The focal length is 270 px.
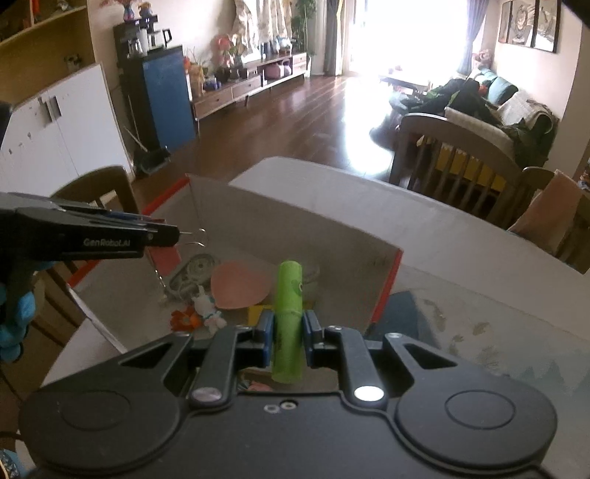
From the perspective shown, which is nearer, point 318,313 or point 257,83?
point 318,313

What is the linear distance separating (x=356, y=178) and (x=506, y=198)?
0.602 m

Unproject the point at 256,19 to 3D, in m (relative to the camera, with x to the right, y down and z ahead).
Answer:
(-0.403, -2.840, 2.448)

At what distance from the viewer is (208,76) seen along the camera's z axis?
239.9 cm

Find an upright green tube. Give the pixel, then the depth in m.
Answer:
(290, 316), 0.132 m

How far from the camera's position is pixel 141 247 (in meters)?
0.149

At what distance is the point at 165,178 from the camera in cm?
190.7

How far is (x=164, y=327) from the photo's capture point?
312mm

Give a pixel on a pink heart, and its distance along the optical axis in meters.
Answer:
(240, 285), 0.329 meters

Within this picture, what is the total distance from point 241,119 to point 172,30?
4.049 ft

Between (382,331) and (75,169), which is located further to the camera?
(75,169)

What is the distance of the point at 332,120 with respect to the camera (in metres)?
2.585

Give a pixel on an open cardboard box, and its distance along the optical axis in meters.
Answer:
(295, 224), 0.309 meters

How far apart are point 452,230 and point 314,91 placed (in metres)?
3.564

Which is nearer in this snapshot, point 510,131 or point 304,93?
point 510,131

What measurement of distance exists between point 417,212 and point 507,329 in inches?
10.28

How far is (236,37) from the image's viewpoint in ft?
7.782

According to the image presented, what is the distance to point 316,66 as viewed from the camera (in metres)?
3.864

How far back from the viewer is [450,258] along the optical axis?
1.275ft

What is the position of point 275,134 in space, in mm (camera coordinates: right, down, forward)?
(-132, -1070, 2347)
